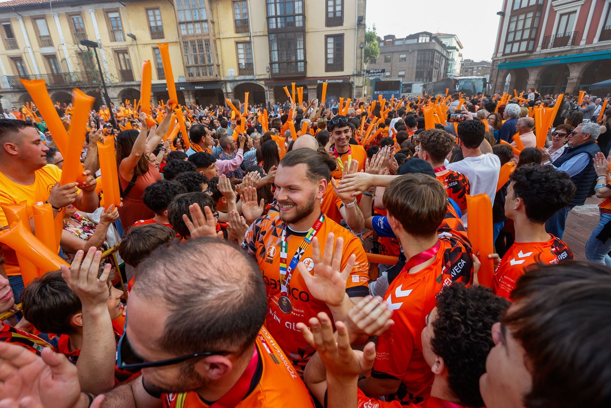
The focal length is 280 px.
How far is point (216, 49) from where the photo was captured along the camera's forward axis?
29203mm

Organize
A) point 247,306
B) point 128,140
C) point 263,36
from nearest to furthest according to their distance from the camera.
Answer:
point 247,306, point 128,140, point 263,36

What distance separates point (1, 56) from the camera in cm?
2914

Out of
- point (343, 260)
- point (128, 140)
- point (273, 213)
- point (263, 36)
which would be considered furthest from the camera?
point (263, 36)

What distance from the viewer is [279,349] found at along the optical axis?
4.87ft

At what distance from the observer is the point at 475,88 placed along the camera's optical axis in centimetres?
2844

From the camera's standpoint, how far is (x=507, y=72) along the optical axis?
31.1m

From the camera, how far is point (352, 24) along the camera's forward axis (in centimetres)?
2719

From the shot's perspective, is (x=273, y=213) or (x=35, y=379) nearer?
(x=35, y=379)

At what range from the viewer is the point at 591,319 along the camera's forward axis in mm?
633

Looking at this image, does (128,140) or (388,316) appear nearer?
(388,316)

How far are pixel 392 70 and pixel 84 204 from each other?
60.4m

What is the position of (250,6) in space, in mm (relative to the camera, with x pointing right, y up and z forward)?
(-5563, 20078, 28062)

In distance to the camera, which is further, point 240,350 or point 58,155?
point 58,155

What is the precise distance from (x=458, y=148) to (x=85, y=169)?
5.57m

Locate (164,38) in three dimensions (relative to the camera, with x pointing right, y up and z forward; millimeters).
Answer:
(-14835, 17400, 28906)

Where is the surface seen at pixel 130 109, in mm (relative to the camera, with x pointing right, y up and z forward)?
(-11921, 6395, 18734)

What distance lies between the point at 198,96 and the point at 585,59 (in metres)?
37.6

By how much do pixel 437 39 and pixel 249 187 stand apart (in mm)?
65459

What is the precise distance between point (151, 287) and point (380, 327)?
3.11 ft

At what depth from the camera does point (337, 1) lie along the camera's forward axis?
27.0m

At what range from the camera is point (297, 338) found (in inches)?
76.5

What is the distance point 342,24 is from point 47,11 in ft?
97.2
